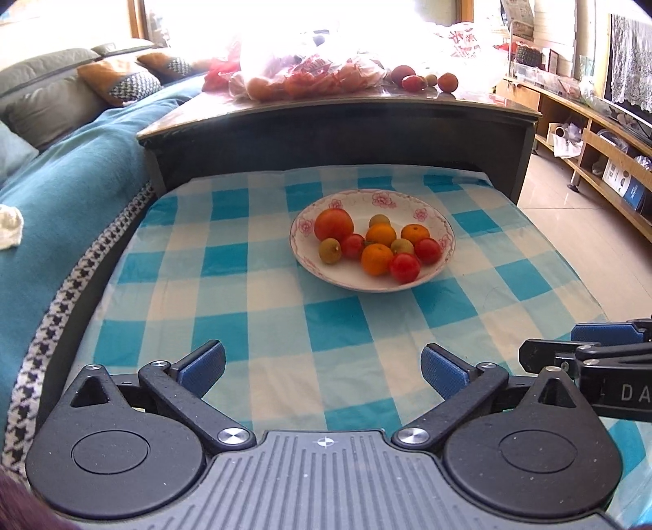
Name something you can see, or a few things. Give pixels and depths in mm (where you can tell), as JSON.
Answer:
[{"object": "teal-covered sofa", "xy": [69, 183]}, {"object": "white floral plate", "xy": [441, 228], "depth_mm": 333}, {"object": "dark higher table", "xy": [338, 118], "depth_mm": 384}, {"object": "big red tomato", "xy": [333, 224], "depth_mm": 328}]

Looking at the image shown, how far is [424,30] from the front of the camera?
0.498 metres

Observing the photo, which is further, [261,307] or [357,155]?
[357,155]

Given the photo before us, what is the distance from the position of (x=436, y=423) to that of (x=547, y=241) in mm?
402

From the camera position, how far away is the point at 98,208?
0.309 metres

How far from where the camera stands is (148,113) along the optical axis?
0.508 m

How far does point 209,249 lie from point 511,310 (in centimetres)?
35.6

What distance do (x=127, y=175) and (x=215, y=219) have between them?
17.0 cm

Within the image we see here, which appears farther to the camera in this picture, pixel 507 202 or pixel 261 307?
pixel 507 202

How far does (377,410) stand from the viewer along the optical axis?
217 mm

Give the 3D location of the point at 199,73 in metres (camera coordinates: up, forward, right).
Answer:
(1.168, 1.370, -0.727)

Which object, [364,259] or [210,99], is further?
[210,99]

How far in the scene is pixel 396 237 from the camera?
0.328 metres

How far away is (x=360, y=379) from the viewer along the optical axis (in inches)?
9.41

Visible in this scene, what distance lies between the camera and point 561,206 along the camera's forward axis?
93.8 centimetres

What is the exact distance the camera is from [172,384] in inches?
3.13

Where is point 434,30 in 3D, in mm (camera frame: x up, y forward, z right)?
(554, 489, 247)

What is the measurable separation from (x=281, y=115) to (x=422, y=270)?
0.266m
